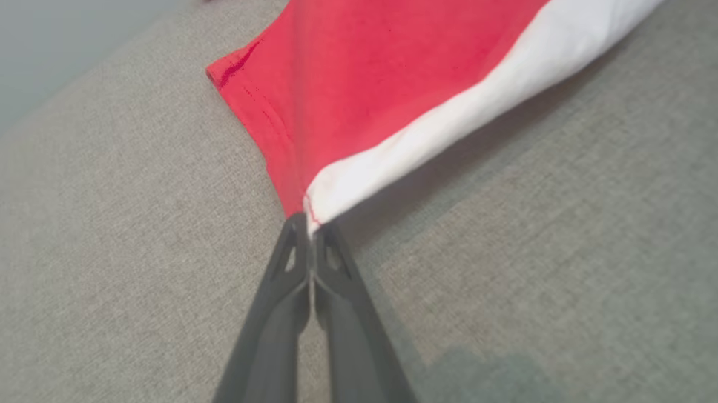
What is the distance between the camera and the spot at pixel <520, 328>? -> about 12 cm
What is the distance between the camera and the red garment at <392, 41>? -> about 16 cm
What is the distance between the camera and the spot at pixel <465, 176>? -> about 14 cm
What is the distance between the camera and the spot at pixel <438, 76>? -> about 15 cm
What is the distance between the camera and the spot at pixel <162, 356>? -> about 13 cm
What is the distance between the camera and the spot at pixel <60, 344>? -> about 14 cm
